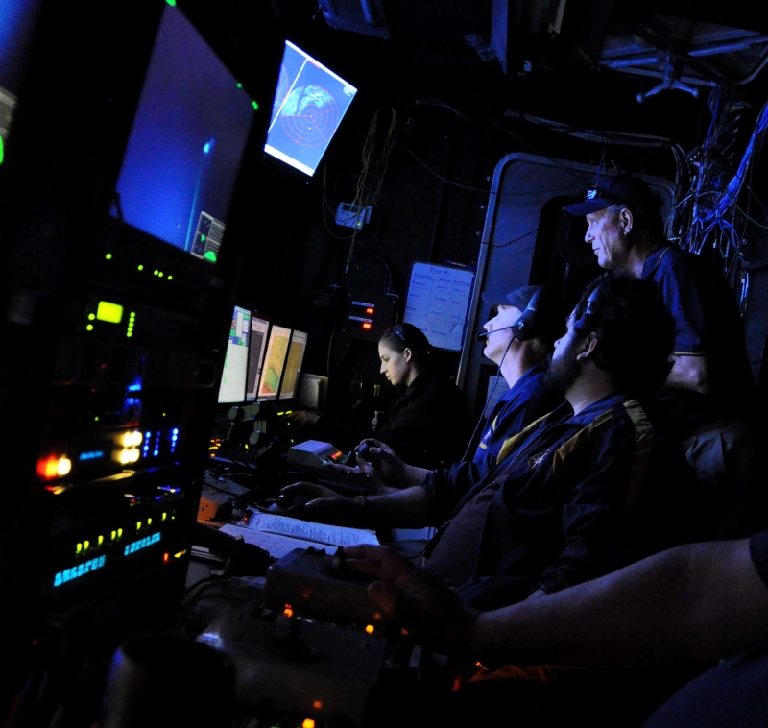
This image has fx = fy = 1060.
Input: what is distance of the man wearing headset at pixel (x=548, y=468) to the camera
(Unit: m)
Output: 2.141 metres
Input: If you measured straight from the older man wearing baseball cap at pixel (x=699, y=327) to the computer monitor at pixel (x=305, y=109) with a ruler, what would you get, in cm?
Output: 182.9 centimetres
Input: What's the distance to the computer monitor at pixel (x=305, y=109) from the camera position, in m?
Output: 3.868 metres
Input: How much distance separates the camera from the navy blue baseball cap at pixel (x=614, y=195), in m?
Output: 3.006 metres
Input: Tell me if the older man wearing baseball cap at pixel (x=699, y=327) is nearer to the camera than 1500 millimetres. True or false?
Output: false
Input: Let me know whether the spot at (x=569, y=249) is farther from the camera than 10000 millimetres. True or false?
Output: false
